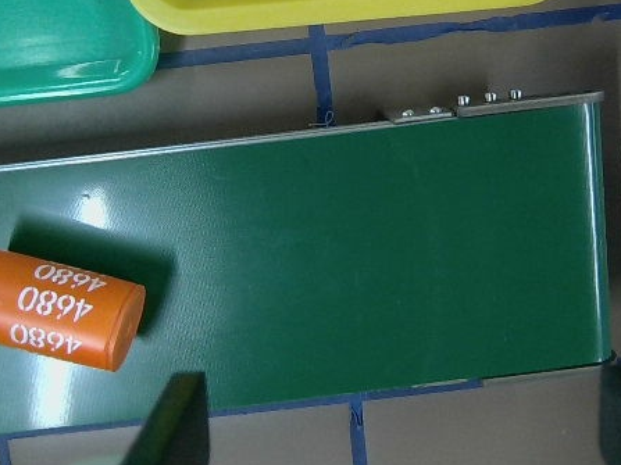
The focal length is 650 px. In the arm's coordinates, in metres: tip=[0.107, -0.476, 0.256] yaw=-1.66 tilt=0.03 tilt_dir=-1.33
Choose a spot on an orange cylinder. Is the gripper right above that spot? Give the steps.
Orange cylinder: at (20, 301)
Spot straight below the gripper: (364, 220)
Gap right in the picture ≈ -0.182 m
Gap up in the picture ≈ -0.034 m
Picture right, in the arm's axes = (cos(yaw), sin(yaw)) = (cos(-1.66), sin(-1.66)) = (-0.089, -0.996)
Picture up, in the arm's axes = (-sin(yaw), cos(yaw)) = (0.996, -0.089)
Move = gap right · picture right + gap up · picture up = -0.182 · (-0.089, -0.996) + (-0.034) · (0.996, -0.089) = (-0.018, 0.184) m
Goal = tip + move = (0.107, -0.476) + (-0.018, 0.184) = (0.089, -0.292) m
Distance to move = √((-0.018)² + 0.184²) = 0.185 m
Lined up (within 0.02 m)? 0.185 ≥ 0.02, so no
